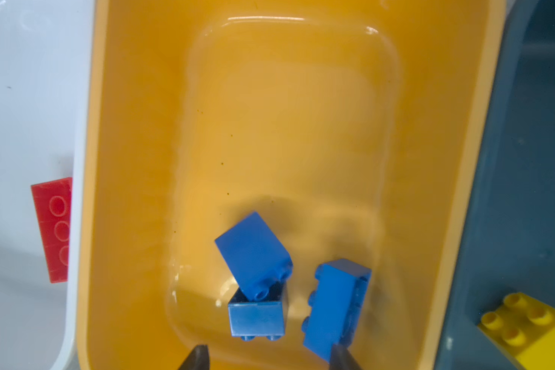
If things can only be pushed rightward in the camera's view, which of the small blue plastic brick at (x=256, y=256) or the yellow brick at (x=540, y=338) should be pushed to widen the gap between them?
the yellow brick
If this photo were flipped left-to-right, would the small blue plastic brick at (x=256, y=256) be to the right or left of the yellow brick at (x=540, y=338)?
right
